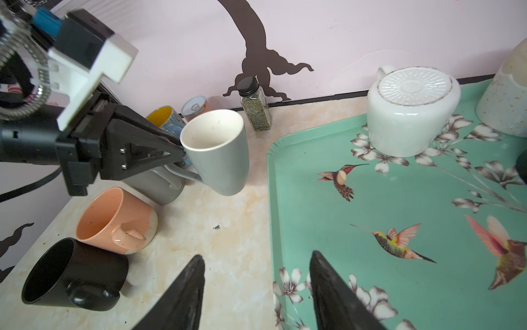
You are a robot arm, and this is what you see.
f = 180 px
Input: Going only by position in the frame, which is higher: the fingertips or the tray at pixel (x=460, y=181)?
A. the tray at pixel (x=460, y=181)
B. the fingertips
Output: A.
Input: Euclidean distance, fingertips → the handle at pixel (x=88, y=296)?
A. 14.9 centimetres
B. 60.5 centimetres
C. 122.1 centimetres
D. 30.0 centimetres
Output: D.
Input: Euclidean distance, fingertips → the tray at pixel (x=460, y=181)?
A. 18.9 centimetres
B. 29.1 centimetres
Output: B.
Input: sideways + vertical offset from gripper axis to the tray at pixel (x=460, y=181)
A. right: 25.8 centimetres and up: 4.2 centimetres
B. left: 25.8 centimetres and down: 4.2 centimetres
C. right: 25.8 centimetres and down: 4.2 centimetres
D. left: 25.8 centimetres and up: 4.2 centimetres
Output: C.
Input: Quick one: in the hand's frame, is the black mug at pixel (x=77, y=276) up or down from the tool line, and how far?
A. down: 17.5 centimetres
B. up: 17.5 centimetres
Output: A.
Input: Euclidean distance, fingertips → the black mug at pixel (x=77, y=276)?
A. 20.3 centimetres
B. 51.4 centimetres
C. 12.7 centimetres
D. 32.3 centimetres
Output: D.
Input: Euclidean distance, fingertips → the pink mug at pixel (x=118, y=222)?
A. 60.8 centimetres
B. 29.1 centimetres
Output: B.
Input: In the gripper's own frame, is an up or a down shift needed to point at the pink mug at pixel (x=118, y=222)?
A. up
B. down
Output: B.
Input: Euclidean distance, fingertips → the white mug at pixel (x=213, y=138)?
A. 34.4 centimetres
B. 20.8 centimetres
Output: B.
